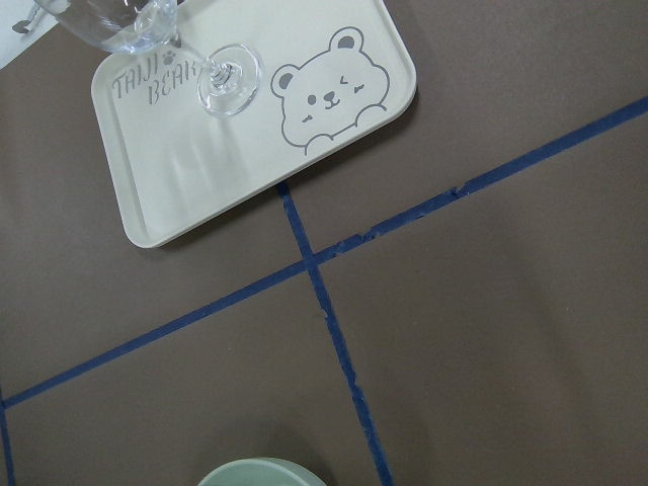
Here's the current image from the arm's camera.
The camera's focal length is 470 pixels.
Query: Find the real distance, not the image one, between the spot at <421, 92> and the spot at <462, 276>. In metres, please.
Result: 0.150
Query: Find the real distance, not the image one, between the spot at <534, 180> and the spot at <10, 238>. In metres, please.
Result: 0.559
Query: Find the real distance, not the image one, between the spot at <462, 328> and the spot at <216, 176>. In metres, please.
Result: 0.257
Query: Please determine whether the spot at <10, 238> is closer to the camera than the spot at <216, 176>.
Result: no
